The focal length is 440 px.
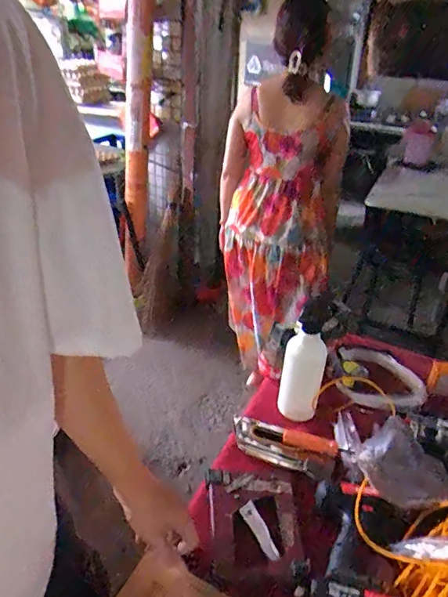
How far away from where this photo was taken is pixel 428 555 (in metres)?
0.512

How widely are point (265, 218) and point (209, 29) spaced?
92.1 cm

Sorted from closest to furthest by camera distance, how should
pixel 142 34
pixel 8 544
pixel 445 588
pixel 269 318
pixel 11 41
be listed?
pixel 11 41 < pixel 8 544 < pixel 445 588 < pixel 269 318 < pixel 142 34

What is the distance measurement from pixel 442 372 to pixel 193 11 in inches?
66.79

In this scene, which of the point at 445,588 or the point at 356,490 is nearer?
the point at 445,588

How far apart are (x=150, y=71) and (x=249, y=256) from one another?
40.46 inches

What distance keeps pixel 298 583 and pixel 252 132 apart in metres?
1.313

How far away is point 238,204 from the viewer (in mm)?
1604

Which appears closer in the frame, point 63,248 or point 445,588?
point 63,248

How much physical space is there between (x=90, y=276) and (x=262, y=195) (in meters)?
1.268

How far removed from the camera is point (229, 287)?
1700 mm

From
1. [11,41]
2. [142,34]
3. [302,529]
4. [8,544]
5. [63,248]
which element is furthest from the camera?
[142,34]

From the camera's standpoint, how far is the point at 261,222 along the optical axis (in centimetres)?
154.0

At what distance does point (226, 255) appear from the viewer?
168.0 centimetres

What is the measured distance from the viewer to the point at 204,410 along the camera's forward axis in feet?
5.944

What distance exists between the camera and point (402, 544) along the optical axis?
539 mm

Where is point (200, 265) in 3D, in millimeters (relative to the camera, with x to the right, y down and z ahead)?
(-113, -158, 2087)

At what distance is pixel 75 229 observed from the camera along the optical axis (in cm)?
26.9

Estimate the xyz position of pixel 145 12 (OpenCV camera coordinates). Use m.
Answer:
(-0.330, -1.197, 1.849)

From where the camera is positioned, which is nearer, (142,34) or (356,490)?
(356,490)

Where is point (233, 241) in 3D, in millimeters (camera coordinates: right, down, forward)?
(36, -209, 1625)

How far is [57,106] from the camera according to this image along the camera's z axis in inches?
9.50

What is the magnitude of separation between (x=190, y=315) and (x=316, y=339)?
51.65 inches
